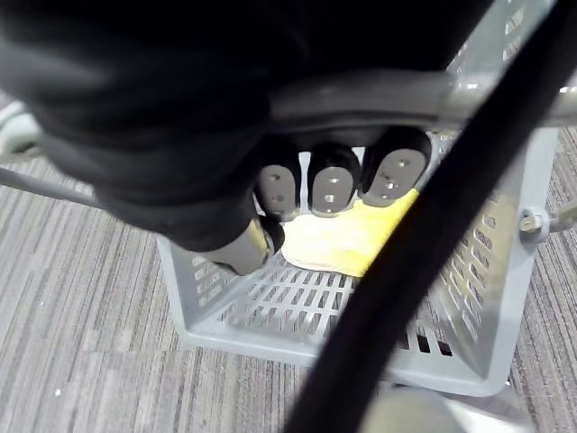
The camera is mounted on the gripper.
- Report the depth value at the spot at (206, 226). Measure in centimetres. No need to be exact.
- About 7 centimetres.
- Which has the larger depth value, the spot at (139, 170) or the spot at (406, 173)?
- The spot at (406, 173).
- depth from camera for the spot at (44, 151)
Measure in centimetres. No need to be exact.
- About 6 centimetres.
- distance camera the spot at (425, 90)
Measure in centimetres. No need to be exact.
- About 6 centimetres.
